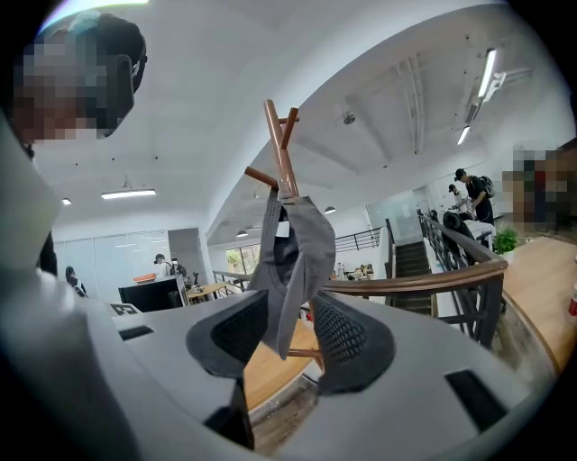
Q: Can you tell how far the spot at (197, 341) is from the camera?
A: about 4.2 cm
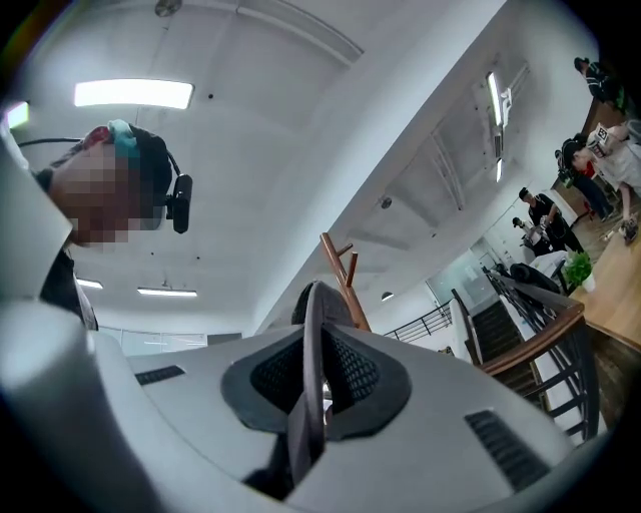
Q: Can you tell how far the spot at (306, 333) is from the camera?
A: about 9.3 cm
